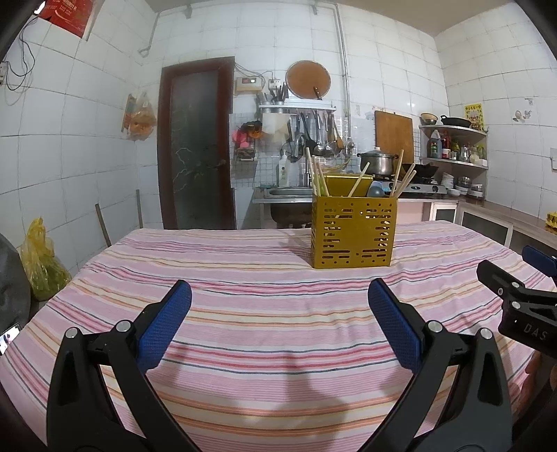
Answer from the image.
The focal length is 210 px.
Q: From the camera's point of view, which is nearer: the spot at pixel [308, 142] or the spot at pixel [213, 304]?
A: The spot at pixel [213, 304]
Q: Measured from the camera, is the spot at pixel [288, 222] farther than the spot at pixel [461, 256]? Yes or no?
A: Yes
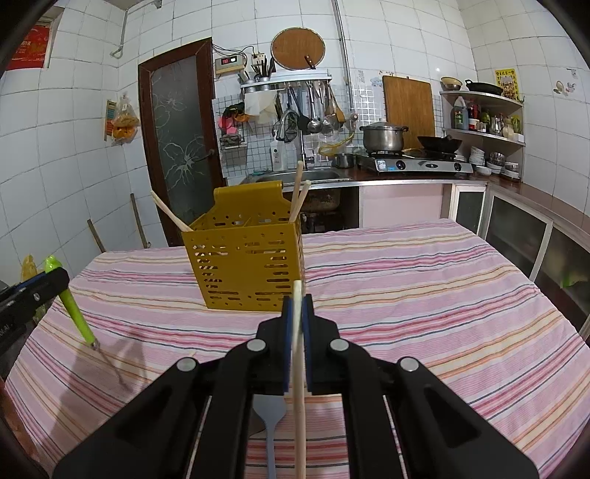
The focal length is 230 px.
Q: From the camera's point of view, which is nearer: the spot at pixel [286, 321] or the spot at pixel [260, 59]?
A: The spot at pixel [286, 321]
Q: Measured from the camera, is the spot at pixel [193, 135] farther than the spot at pixel [435, 165]? Yes or no?
A: Yes
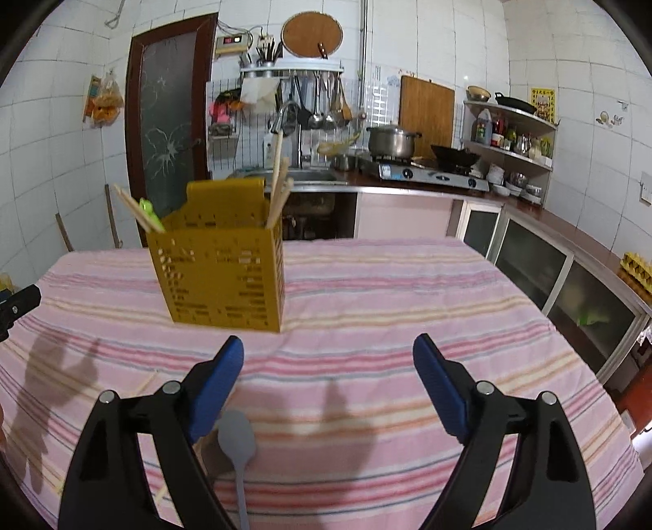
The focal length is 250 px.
Q: From the camera's point of view, which is nearer: the spot at pixel [481, 246] or the spot at pixel [140, 360]?
A: The spot at pixel [140, 360]
Q: Measured from the camera, is the spot at pixel [411, 212] farther than the spot at pixel [283, 290]? Yes or no?
A: Yes
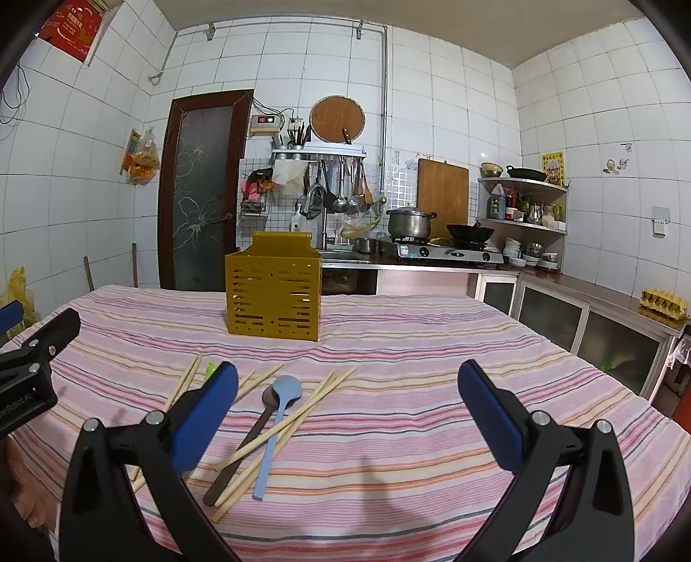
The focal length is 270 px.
Q: From the camera's point of view, which is nearer: the spot at pixel [306, 345] or the spot at pixel [539, 259]?
A: The spot at pixel [306, 345]
Q: Measured from the camera, is the spot at pixel [142, 429] farther than the spot at pixel [482, 460]? Yes or no?
A: No
